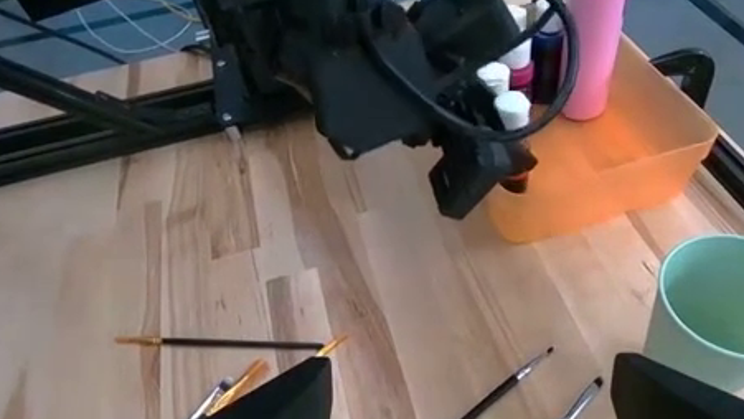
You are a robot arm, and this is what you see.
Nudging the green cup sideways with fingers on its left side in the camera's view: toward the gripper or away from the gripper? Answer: away from the gripper
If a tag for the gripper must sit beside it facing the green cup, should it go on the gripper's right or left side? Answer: right
